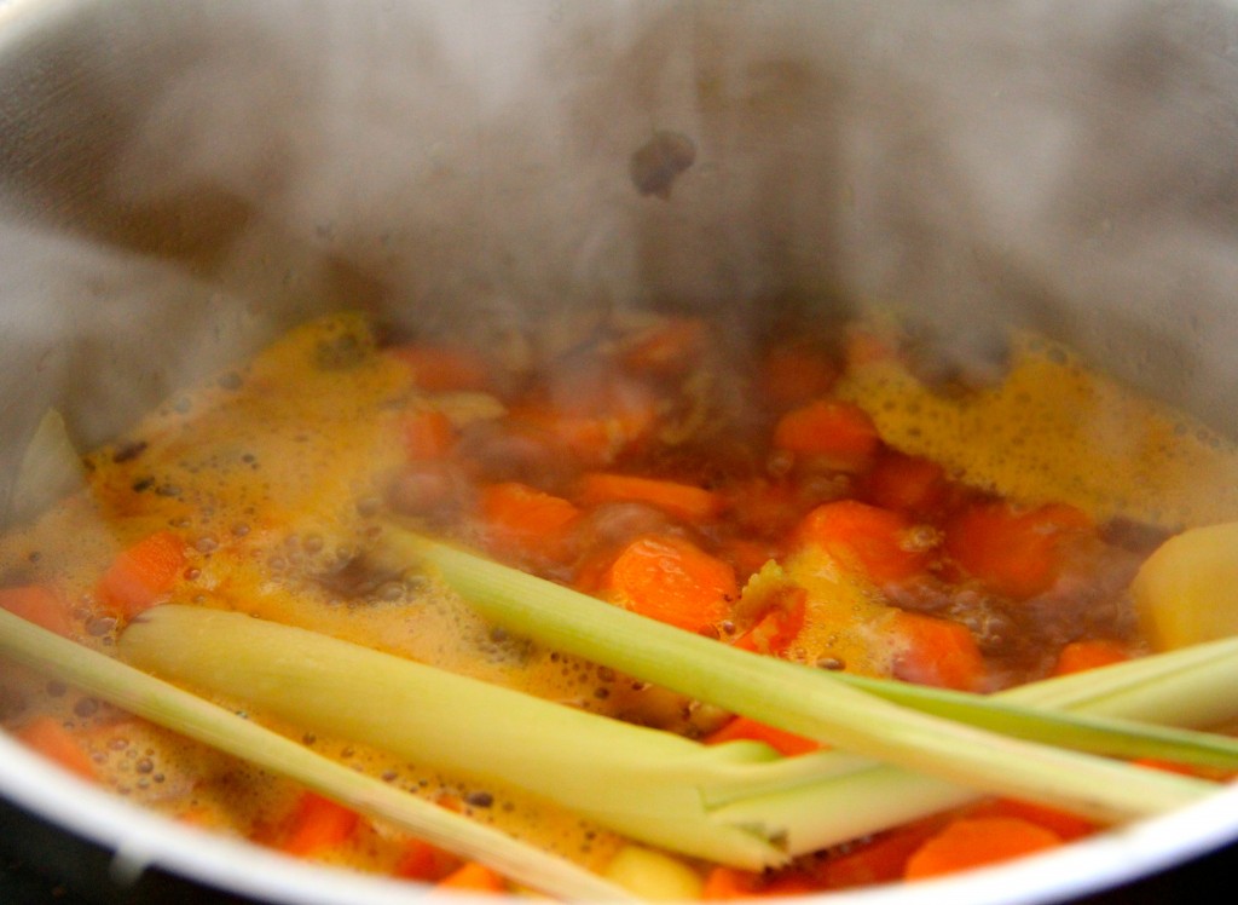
Depth to the orange carrot piece seen at column 978, row 846, please. Use centimeters. Answer: Around 28.6 centimetres.
Depth to the point at column 213, row 63, please. Use centimeters. Answer: Around 37.0 centimetres.
Depth to the point at column 148, row 397, please. Use centimeters. Answer: Around 40.3 centimetres.
Depth to the green lemongrass stalk seen at column 539, row 742, please. Use centimeters. Answer: Around 30.6 centimetres.
